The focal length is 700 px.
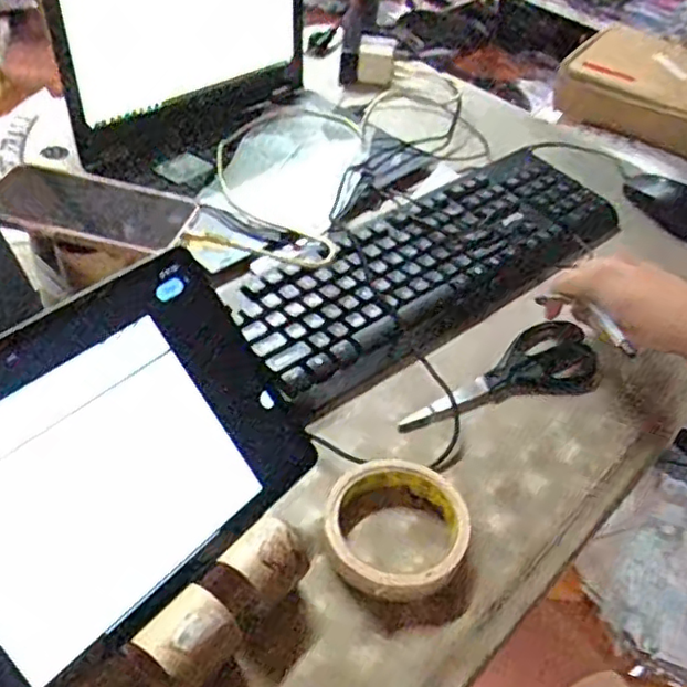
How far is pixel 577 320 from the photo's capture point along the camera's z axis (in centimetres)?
60.7

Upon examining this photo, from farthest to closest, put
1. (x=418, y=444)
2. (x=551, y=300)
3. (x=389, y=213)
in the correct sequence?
(x=389, y=213) → (x=551, y=300) → (x=418, y=444)

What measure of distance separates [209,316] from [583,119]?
0.81 meters

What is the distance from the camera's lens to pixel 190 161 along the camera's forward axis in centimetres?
75.1

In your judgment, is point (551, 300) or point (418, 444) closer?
point (418, 444)

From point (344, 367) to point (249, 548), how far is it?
191 mm

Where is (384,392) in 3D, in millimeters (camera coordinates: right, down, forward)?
(33, 39, 554)

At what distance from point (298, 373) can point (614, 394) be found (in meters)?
0.26

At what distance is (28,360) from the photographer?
1.195 feet

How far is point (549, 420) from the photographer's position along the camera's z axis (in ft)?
1.82

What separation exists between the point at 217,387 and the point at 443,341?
23.6 cm

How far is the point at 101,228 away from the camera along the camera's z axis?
0.50m

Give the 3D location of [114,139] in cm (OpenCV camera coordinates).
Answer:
(-24.3, -21.6, 74.7)

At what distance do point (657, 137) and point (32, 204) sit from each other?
0.88m

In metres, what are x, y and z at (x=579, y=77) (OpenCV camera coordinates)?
(0.347, -0.391, 1.038)

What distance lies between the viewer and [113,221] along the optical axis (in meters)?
0.50

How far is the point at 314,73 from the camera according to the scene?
1.03 meters

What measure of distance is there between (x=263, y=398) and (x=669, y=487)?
44.40 inches

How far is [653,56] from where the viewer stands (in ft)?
3.50

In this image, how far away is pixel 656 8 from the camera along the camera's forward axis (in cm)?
237.4

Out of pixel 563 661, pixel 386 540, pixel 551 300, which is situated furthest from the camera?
pixel 563 661

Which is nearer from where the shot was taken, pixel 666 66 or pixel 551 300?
pixel 551 300

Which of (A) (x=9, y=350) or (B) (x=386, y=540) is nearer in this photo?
(A) (x=9, y=350)
